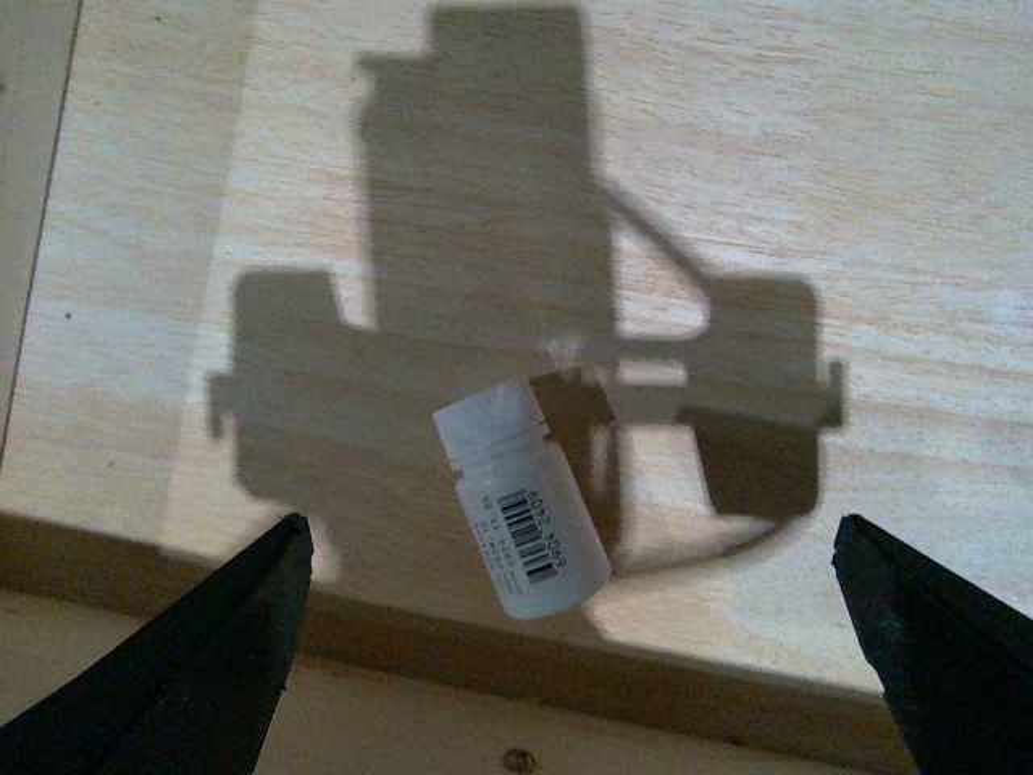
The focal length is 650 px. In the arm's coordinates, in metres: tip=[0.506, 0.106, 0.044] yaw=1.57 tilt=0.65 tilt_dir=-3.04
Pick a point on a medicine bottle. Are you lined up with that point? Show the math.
Medicine bottle: pixel (520, 502)
Spot straight below the gripper: (565, 519)
Error right in the image: about -0.010 m
Error up in the image: about 0.003 m
Image right, in the arm's axes = (cos(yaw), sin(yaw)) = (cos(1.57), sin(1.57)) = (0.001, 1.000)
Image up, in the arm's axes = (-sin(yaw), cos(yaw)) = (-1.000, 0.001)
Move = error right * image right + error up * image up = -0.010 * (0.001, 1.000) + 0.003 * (-1.000, 0.001) = (-0.003, -0.010) m
New position = tip + move = (0.506, 0.106) + (-0.003, -0.010) = (0.503, 0.096) m
Distance to move = sqrt((-0.003)^2 + (-0.010)^2) = 0.010 m
Lined up (within 0.02 m)? 0.010 < 0.02, so yes
